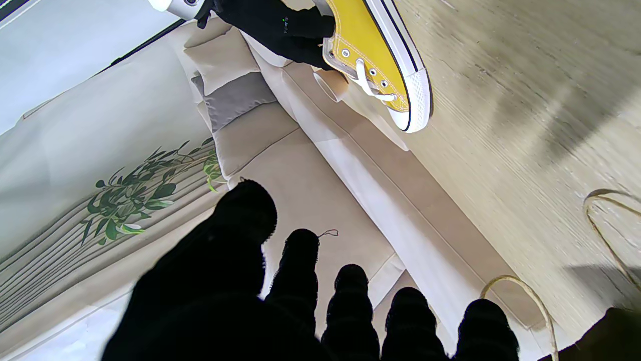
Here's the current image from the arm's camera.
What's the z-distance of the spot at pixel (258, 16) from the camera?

Approximately 299 millimeters

